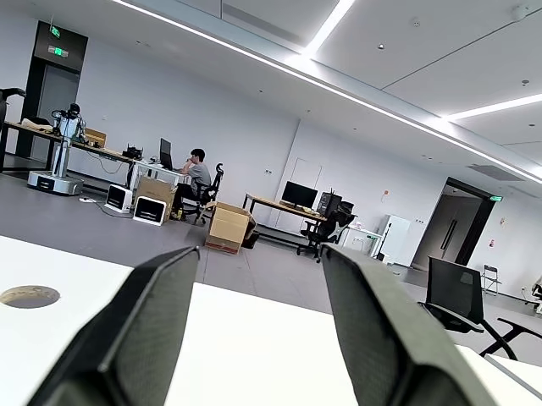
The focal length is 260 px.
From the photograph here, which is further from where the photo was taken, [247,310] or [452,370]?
[247,310]

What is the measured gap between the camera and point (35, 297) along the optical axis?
312 mm

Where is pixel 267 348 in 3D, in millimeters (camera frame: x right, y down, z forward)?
(-1, 172, 353)

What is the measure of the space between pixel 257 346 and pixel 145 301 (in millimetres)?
326

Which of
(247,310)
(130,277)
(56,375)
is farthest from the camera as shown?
(247,310)

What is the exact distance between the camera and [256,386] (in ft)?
0.937

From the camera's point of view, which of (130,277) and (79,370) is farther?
(130,277)

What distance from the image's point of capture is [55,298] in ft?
1.058

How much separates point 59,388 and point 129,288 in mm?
25

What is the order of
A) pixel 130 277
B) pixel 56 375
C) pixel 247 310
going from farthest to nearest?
1. pixel 247 310
2. pixel 130 277
3. pixel 56 375

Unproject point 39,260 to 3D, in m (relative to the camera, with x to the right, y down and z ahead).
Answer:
(-0.351, 0.058, 0.392)

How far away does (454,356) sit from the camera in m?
0.052

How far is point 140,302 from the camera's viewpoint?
6.2cm

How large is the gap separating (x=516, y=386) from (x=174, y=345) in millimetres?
716

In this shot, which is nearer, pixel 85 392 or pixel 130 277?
pixel 85 392

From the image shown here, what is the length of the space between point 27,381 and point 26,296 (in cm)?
14.3

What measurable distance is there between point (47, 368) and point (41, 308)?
0.337ft

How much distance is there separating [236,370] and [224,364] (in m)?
0.015

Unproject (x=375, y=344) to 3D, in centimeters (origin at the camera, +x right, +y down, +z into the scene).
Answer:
(2.6, 3.0, 6.3)

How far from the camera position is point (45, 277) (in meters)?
0.354

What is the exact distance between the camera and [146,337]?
0.206ft

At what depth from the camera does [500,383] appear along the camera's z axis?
1.588 ft

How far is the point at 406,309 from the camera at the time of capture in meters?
0.063
